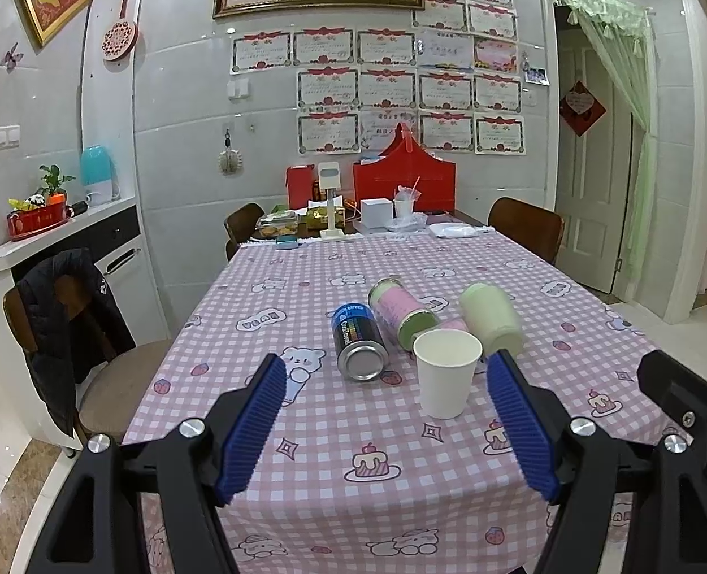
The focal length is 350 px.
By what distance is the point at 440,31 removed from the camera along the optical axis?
125.4 centimetres

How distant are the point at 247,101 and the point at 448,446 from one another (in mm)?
1522

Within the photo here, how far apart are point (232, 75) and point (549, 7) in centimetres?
166.1

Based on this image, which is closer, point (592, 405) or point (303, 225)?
point (592, 405)

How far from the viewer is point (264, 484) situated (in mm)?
299

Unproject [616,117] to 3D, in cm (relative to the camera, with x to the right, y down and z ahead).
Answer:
(178.1, -114.9, 166.0)

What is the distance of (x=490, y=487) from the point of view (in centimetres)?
27.9

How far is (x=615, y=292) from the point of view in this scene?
2.070 meters

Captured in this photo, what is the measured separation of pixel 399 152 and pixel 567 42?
194.2 centimetres

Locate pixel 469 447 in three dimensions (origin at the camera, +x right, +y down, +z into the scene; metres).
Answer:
(0.120, 0.173, 0.328)

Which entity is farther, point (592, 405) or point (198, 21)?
point (198, 21)

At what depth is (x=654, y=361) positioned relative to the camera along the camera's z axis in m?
0.094

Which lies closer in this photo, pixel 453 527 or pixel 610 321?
pixel 453 527

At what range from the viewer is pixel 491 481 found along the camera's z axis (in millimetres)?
283

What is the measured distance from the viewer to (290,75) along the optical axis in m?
1.309

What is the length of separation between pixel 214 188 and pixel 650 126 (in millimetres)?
2596

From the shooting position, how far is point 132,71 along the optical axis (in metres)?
1.181

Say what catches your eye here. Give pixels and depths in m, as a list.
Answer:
- pink checked tablecloth (325, 454): 0.337 m
- white paper cup (446, 373): 0.335 m
- blue can (357, 339): 0.429 m
- pale green jar (491, 318): 0.453 m
- pink-and-green jar (402, 312): 0.494 m
